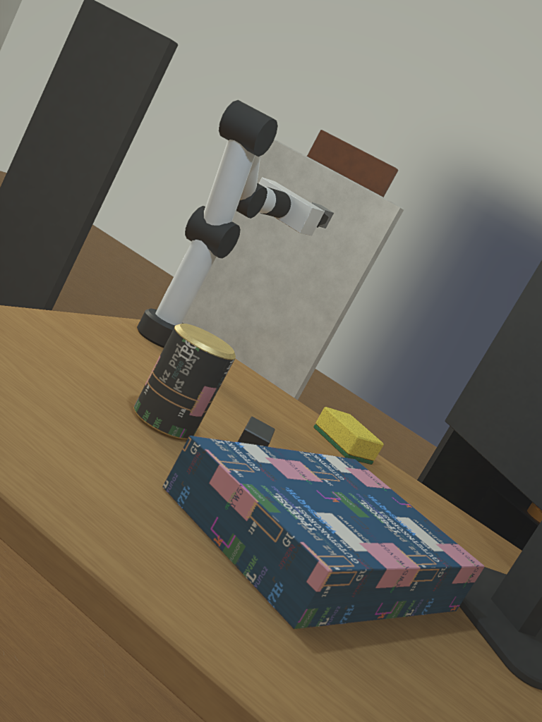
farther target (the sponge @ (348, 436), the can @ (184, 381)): The sponge.
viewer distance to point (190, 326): 946 mm.
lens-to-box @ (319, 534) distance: 723 mm.
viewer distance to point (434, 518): 1138 mm.
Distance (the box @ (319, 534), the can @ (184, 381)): 256 mm.
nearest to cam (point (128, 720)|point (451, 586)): Point (451, 586).
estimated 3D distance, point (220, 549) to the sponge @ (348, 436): 485 mm.
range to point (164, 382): 910 mm.
